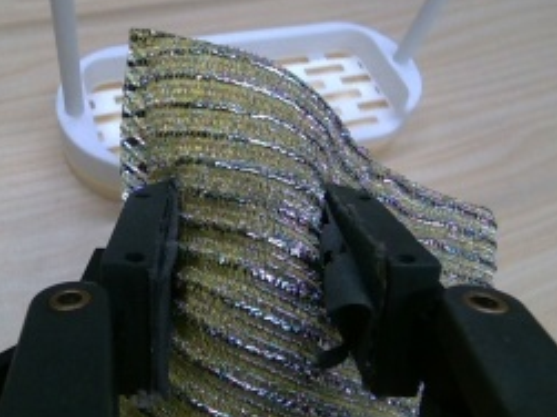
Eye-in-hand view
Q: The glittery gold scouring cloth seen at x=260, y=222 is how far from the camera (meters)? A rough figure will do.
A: 0.10
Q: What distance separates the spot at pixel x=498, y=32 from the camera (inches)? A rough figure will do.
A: 13
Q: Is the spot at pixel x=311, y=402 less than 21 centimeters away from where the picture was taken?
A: yes
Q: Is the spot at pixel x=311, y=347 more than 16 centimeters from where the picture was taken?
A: no
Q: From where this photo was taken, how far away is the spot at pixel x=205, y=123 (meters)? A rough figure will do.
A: 0.10
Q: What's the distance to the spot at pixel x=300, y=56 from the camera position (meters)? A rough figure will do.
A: 0.25
